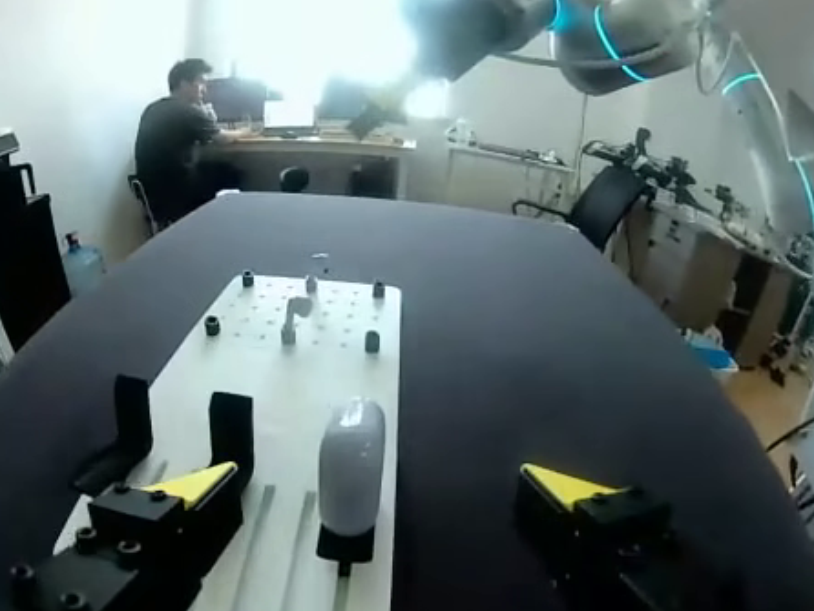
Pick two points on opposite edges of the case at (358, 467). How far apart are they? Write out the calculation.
True span ≈ 2.1 cm
Endpoints: (320, 465), (382, 469)
Span in pixels = √((382 − 320)² + (469 − 465)²) = 62 px
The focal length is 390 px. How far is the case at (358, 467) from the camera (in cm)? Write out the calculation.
Depth = focal length × true span / span in pixels = 390 × 2.1 / 62 = 13.2 cm
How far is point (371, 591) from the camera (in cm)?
12.8
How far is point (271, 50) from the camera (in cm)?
217.1
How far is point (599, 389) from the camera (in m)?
0.253
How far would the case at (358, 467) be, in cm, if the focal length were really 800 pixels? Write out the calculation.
Depth = focal length × true span / span in pixels = 800 × 2.1 / 62 = 27.1 cm
